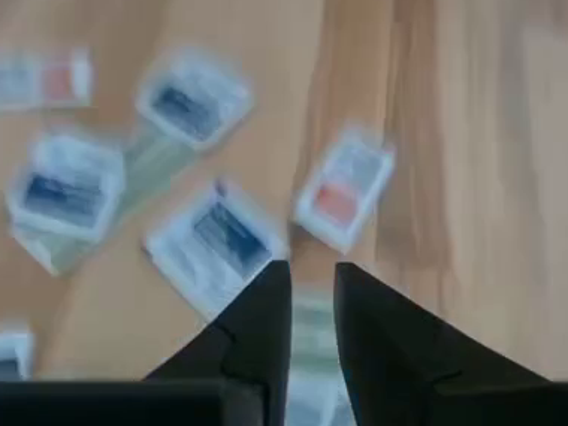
Please report the distance between the lens and point (x=136, y=120).
(A) 382 mm
(B) 248 mm
B
Estimate the distance between the camera and point (x=76, y=82).
(A) 252 mm
(B) 420 mm
A
I'd like the distance from the camera to point (x=346, y=401).
(A) 119 mm
(B) 206 mm
(C) 39 mm
(D) 68 mm
B
